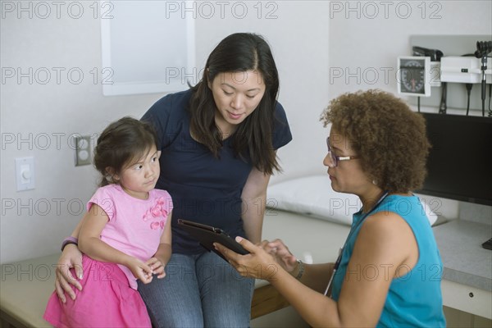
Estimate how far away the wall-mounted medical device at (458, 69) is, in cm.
251.6
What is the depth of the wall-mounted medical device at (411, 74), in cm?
270.5
